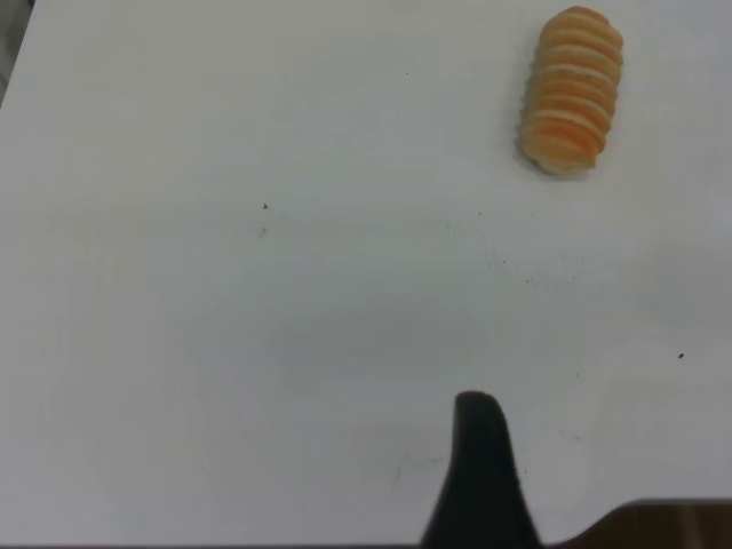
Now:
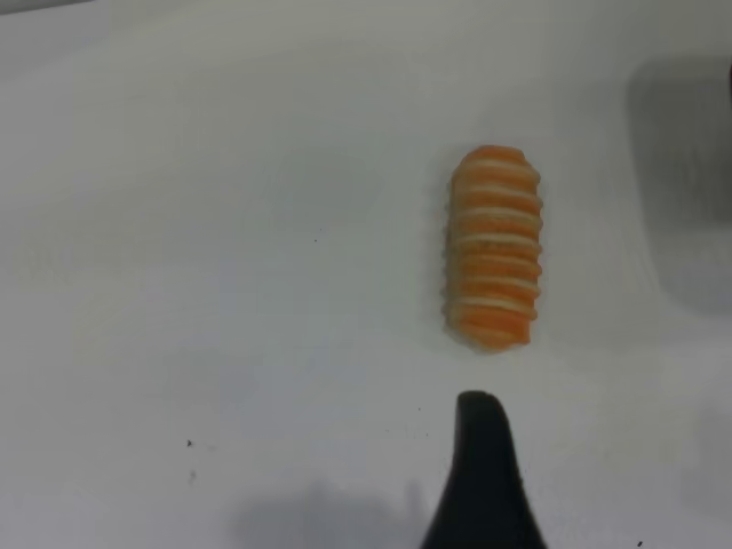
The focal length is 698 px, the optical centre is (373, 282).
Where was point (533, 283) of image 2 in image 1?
[608, 115]
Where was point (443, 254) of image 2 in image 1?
[522, 98]
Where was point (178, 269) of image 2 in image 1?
[279, 77]
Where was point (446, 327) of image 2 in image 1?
[515, 155]
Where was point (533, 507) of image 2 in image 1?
[579, 310]
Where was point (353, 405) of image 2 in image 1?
[418, 203]
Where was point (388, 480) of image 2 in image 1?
[441, 267]
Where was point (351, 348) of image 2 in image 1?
[424, 159]
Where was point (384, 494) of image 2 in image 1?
[436, 277]
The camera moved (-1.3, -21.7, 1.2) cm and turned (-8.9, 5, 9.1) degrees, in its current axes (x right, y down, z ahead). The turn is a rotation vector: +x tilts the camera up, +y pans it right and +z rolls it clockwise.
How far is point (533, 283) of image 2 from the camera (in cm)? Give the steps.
Same point in image 1: (608, 115)
Lens distortion: small
With the camera's turn undone = (608, 115) rotated by (8.9, -5, -9.1) degrees = (514, -31)
Shift in y = -31 - 283 = -314 px
Pixels from centre = -31 - 282 = -313 px
Depth = (focal length * move down - pixels from centre * move ahead) / shift = (698 * (-21.7) - (-313) * 1.2) / (-314) = (-15146.6 - (-375.6)) / (-314) = -14771 / (-314) = 47.0 cm
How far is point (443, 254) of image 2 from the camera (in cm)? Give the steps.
Same point in image 1: (522, 98)
Lens distortion: small
With the camera's turn undone = (522, 98) rotated by (8.9, -5, -9.1) degrees = (425, -38)
Shift in y = -38 - 254 = -292 px
Pixels from centre = -38 - 282 = -320 px
Depth = (focal length * move down - pixels from centre * move ahead) / shift = (698 * (-21.7) - (-320) * 1.2) / (-292) = (-15146.6 - (-384)) / (-292) = -14762.6 / (-292) = 50.6 cm
